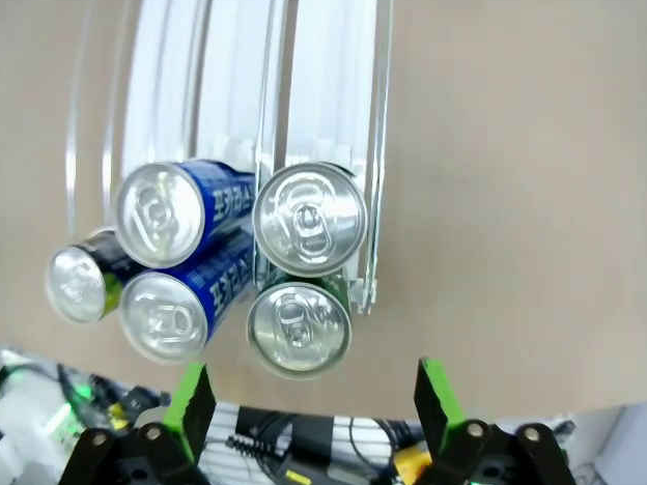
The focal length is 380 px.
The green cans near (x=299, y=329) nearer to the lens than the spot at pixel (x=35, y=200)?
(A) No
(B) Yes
B

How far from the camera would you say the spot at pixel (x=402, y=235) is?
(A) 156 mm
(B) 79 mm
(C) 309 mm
C

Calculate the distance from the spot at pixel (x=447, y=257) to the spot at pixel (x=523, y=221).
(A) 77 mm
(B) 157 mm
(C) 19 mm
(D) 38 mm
A

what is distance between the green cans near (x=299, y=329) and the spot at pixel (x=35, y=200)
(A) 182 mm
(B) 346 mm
B

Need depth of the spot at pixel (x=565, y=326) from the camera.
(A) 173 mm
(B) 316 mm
B

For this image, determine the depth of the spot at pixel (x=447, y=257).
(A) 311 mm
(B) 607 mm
A

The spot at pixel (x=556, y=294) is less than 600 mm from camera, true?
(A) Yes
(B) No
A

